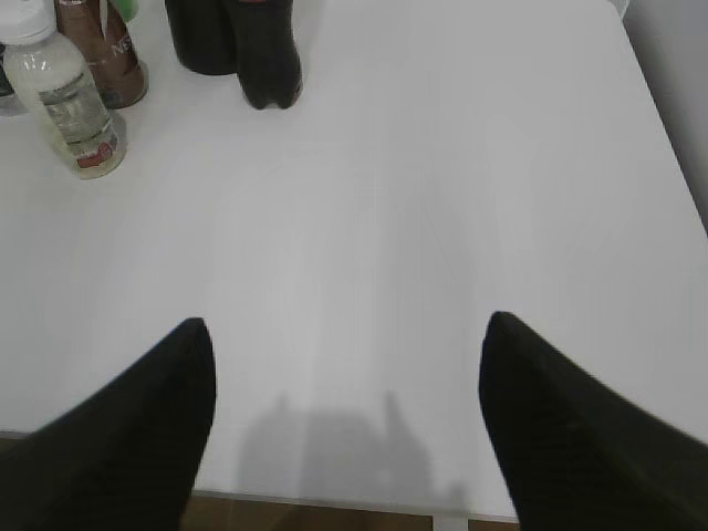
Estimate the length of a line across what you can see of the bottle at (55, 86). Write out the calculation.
Real span ≈ 4.9 cm
Edges: (25, 103), (87, 68)
Apparent span = √((87 - 25)² + (103 - 68)²) = 71 px
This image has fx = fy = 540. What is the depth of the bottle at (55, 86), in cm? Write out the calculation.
Depth = focal length × real span / apparent span = 540 × 4.9 / 71 = 37.3 cm
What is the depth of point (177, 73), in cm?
54.2
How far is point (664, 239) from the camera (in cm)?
42.4
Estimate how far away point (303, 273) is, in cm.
40.4
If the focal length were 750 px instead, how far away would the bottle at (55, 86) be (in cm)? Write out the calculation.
Depth = focal length × real span / apparent span = 750 × 4.9 / 71 = 51.8 cm
